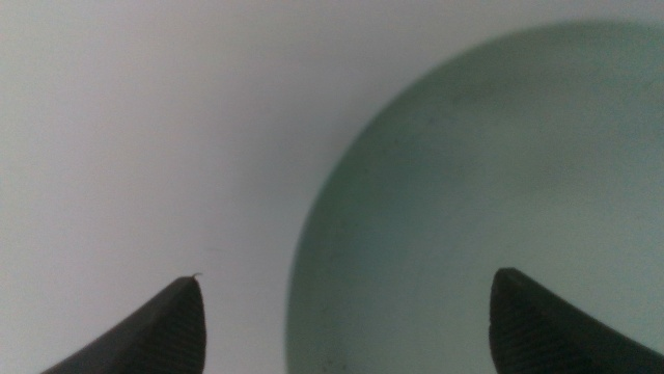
- Is the gripper pointing at the mint green bowl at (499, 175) tightly enough, meaning within 3 cm? Answer in JSON.
- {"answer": false}
- Distance the end effector must still advance to draw level with the mint green bowl, in cm? Answer in JSON.
- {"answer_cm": 5.4}
